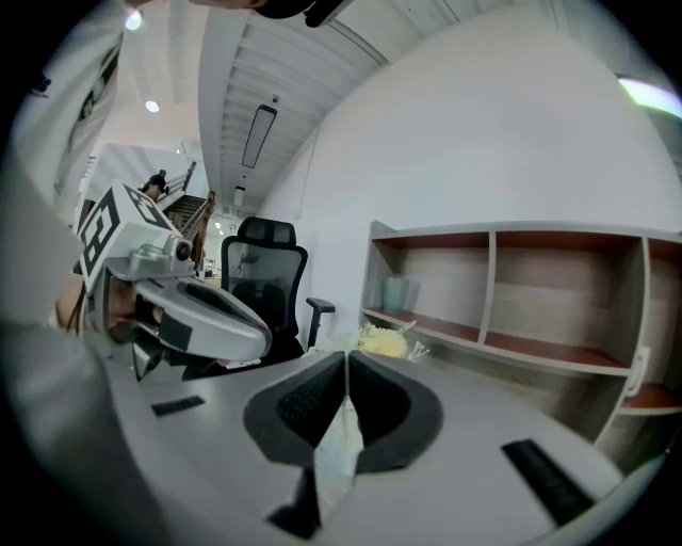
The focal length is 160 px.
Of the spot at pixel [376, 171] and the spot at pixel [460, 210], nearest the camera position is the spot at pixel [460, 210].
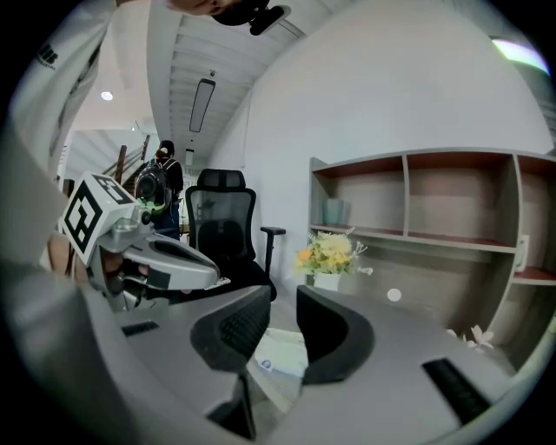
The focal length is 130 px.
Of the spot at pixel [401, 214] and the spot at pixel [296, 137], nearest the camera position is the spot at pixel [401, 214].
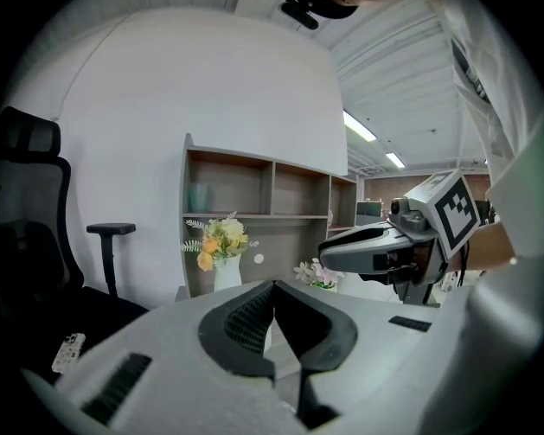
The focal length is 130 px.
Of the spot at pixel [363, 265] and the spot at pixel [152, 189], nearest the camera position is the spot at pixel [363, 265].
